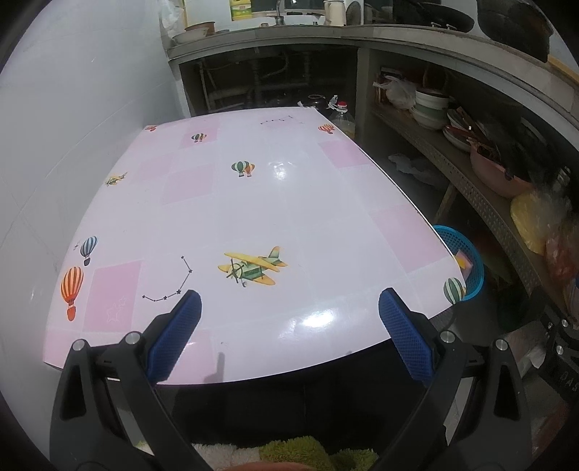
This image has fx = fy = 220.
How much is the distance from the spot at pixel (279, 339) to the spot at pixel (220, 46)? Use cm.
I'd say 128.1 centimetres.
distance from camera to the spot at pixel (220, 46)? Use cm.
Approximately 81.5 centimetres.
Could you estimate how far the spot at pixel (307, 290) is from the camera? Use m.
The spot at pixel (307, 290) sits about 0.202 metres away.
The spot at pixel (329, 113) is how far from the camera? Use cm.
That's 113.9 centimetres.
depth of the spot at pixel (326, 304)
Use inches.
The camera is 7.5 inches from the spot at pixel (326, 304).
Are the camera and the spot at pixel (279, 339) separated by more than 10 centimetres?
Yep
